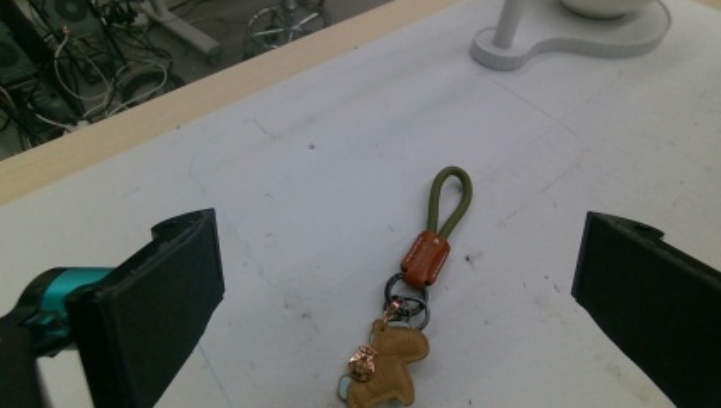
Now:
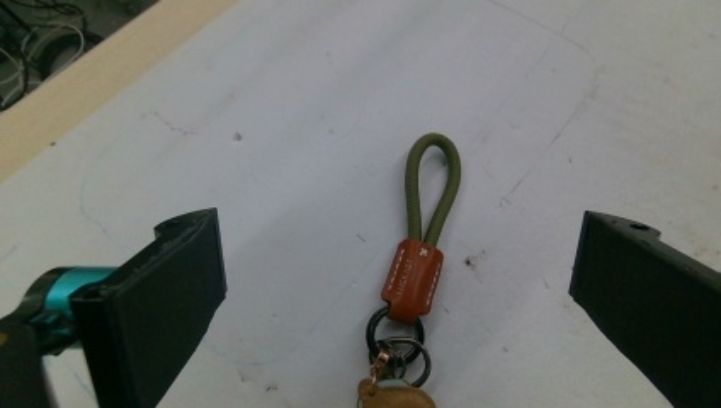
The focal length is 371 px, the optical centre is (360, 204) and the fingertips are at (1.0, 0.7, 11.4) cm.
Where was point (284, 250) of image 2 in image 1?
[332, 226]
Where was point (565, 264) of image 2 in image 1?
[541, 273]
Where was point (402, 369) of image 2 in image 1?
[407, 318]
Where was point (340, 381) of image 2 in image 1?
[359, 320]
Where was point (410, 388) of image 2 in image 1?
[413, 329]
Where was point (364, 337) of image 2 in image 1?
[383, 292]
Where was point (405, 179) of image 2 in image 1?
[430, 193]
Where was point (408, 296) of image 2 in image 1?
[421, 268]
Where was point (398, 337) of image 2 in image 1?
[409, 297]
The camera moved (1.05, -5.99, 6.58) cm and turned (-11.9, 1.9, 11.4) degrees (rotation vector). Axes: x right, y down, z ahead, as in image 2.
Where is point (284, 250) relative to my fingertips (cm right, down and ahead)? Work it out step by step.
In image 1: (332, 226)
Lens distortion: small
With the camera's turn undone = (332, 226) rotated by (11.9, -1.9, -11.4) degrees = (317, 155)
Shift in y = 155 - 250 = -95 px
Pixels from centre = 155 - 204 = -49 px
Depth = (focal length * move down - pixels from centre * move ahead) / shift = (371 * (-5.99) - (-49) * 6.58) / (-95) = (-2222.29 - (-322.42)) / (-95) = -1899.87 / (-95) = 20.0 cm
Right of the camera = (x - centre x) * depth / focal length = (284 - 360) * 20.0 / 371 = -4.1 cm
Down from the camera = (y - centre y) * depth / focal length = (250 - 204) * 20.0 / 371 = 2.5 cm
From the fingertips = (right, down, depth) - fingertips = (-4.1, 2.5, 20.0) - (1.0, 0.7, 11.4) = (-5.1, 1.8, 8.6) cm
Is that point where the fingertips would close? no
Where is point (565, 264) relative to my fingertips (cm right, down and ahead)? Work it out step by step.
In image 1: (541, 273)
Lens distortion: small
With the camera's turn undone = (541, 273) rotated by (11.9, -1.9, -11.4) degrees = (527, 160)
Shift in y = 160 - 264 = -104 px
Pixels from centre = 160 - 204 = -44 px
Depth = (focal length * move down - pixels from centre * move ahead) / shift = (371 * (-5.99) - (-44) * 6.58) / (-104) = (-2222.29 - (-289.52)) / (-104) = -1932.77 / (-104) = 18.6 cm
Right of the camera ~ 10.4 cm
Down from the camera ~ 3.1 cm
From the fingertips = (right, down, depth) - fingertips = (10.4, 3.1, 18.6) - (1.0, 0.7, 11.4) = (9.4, 2.4, 7.2) cm
Is that point where the fingertips would close? no
